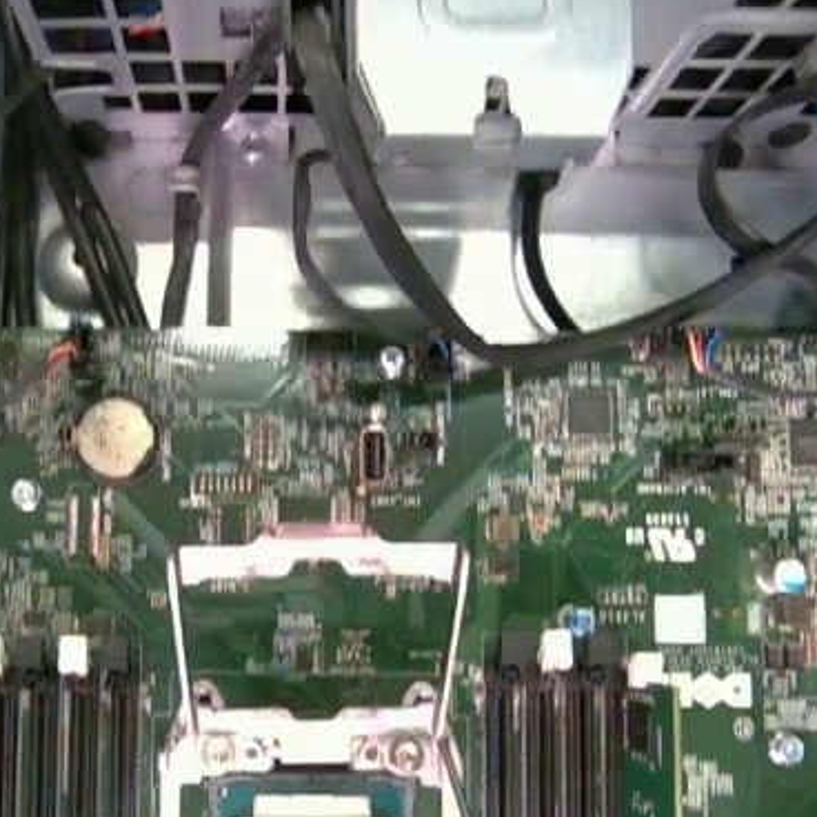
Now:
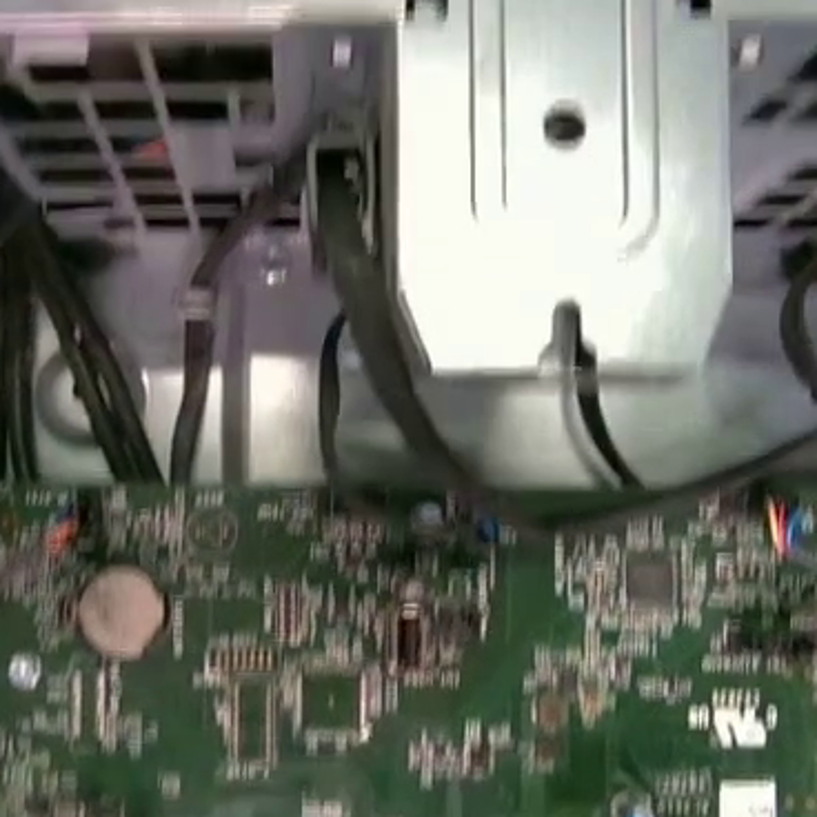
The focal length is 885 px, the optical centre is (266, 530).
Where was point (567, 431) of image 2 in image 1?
[515, 294]
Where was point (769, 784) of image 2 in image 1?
[698, 596]
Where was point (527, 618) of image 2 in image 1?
[480, 446]
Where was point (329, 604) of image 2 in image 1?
[303, 435]
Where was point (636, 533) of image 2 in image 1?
[576, 374]
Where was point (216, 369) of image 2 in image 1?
[202, 240]
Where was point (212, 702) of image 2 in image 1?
[196, 522]
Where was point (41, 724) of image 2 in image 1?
[40, 544]
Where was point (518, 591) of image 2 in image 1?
[472, 423]
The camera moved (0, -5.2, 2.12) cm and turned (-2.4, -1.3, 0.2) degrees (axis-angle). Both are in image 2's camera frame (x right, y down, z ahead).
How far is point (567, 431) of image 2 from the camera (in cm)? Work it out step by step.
Same point in image 1: (515, 294)
Lens distortion: small
With the camera's turn undone = (515, 294) rotated by (2.4, 1.3, -0.2) degrees = (539, 251)
Parallax in y = 251 - 431 = -180 px
Pixels from centre = 251 - 530 = -279 px
Depth = (focal length × move down - pixels from centre × move ahead) / parallax = (885 × (-5.2) - (-279) × 2.12) / (-180) = (-4602 - (-591.48)) / (-180) = -4010.52 / (-180) = 22.3 cm
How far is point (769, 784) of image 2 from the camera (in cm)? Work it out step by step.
Same point in image 1: (698, 596)
Lens distortion: small
With the camera's turn undone = (698, 596) rotated by (2.4, 1.3, -0.2) degrees = (722, 558)
Parallax in y = 558 - 784 = -226 px
Pixels from centre = 558 - 530 = 28 px
Depth = (focal length × move down - pixels from centre × move ahead) / parallax = (885 × (-5.2) - 28 × 2.12) / (-226) = (-4602 - 59.36) / (-226) = -4661.36 / (-226) = 20.6 cm
